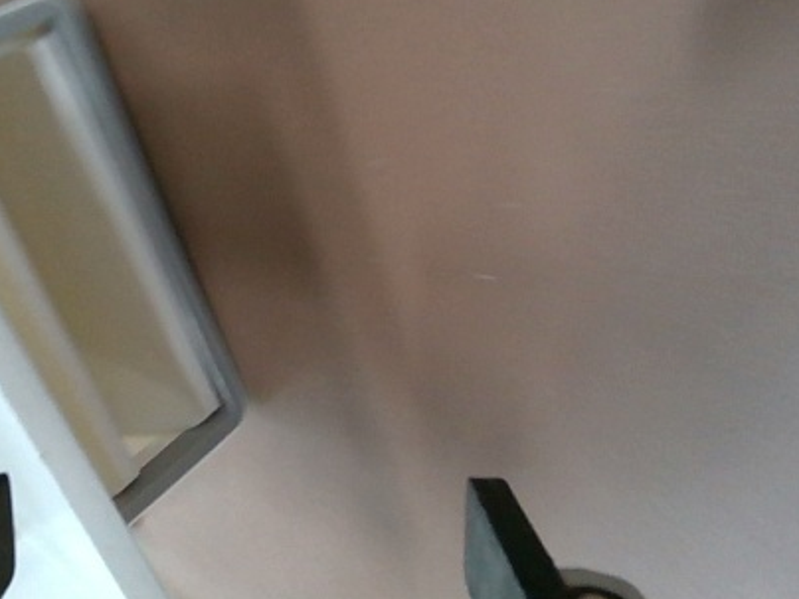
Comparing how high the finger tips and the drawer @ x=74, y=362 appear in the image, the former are lower.
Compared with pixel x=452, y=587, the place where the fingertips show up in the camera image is higher.
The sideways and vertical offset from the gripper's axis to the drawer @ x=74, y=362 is 10.6 cm to the left and 3.3 cm down.
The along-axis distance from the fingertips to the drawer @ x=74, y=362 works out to 25.2 cm.
